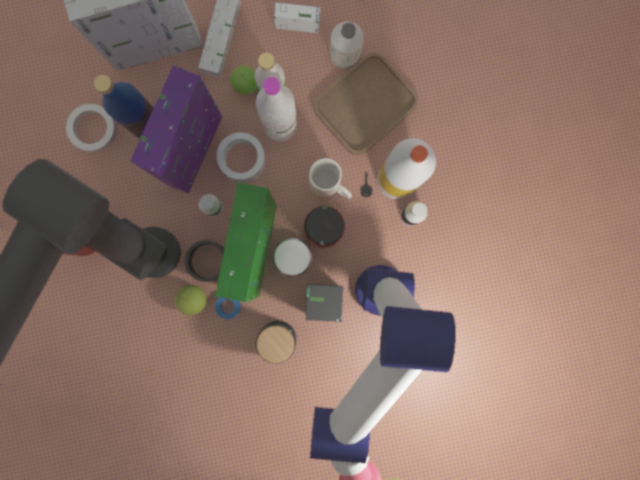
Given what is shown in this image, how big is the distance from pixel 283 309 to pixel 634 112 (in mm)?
920

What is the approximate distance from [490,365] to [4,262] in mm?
1024

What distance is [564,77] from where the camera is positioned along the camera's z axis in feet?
4.765

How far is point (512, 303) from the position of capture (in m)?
1.421

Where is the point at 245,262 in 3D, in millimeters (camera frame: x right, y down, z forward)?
(-132, 40, 1122)

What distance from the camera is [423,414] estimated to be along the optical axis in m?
1.404

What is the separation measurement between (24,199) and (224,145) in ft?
2.149

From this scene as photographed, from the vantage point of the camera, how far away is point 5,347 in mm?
848

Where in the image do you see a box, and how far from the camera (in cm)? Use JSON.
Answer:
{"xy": [247, 243], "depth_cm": 112.4}

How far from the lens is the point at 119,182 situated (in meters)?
1.424

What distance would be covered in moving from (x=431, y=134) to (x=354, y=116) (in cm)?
18.0

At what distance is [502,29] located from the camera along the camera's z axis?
4.779 feet

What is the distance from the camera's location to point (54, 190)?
0.771 meters

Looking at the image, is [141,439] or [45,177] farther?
[141,439]

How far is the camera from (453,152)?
4.720 feet

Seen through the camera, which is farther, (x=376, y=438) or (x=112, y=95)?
(x=376, y=438)

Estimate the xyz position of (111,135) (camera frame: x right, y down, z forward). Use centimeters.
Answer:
(-46.4, -23.2, 140.6)

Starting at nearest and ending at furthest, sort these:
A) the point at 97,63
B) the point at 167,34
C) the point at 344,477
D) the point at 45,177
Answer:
the point at 45,177 → the point at 344,477 → the point at 167,34 → the point at 97,63
